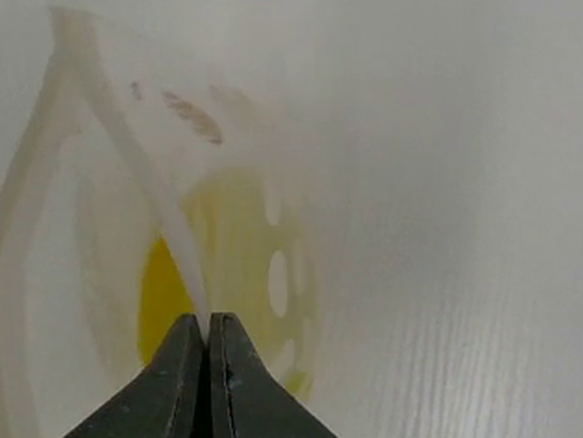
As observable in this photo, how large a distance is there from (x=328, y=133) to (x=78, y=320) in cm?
13.0

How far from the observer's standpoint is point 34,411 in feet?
0.949

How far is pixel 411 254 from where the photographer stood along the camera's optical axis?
0.993 ft

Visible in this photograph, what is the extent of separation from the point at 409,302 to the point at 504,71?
105 millimetres

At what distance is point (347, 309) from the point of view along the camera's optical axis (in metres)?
0.299

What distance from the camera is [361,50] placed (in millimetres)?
311

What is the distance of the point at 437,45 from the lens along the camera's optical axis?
0.313 meters

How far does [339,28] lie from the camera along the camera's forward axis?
1.024 feet

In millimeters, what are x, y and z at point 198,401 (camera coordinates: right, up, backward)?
(-13, -26, -100)

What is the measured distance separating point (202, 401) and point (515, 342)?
0.738 ft

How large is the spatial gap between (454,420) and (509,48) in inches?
6.13

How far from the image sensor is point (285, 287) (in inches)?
11.69

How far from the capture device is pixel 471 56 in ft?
1.026

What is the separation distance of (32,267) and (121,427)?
0.227m

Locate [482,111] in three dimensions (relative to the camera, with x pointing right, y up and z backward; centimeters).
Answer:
(7.8, 4.5, -31.0)

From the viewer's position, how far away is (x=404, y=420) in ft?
0.969

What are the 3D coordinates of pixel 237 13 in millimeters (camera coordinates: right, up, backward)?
(-23, 88, -311)

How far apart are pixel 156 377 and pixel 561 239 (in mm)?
238
